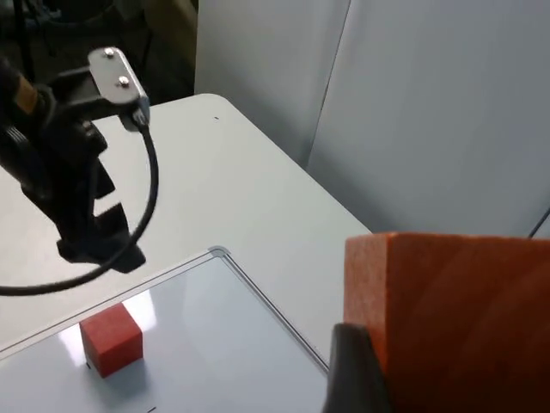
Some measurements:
sensor-to-orange cube at (455,318) distance (meters): 0.097
Distance (the orange cube at (455,318), the point at (422,193)) (meters): 0.713
the point at (491,288) distance to camera (meters): 0.097
the point at (271,224) depth value (meters): 0.808
camera depth of the point at (290,155) (meters): 1.020
the point at (204,217) camera distance (meters): 0.792
depth of the point at (318,88) (meters): 0.886
the point at (422,193) depth (from camera) (meters): 0.782
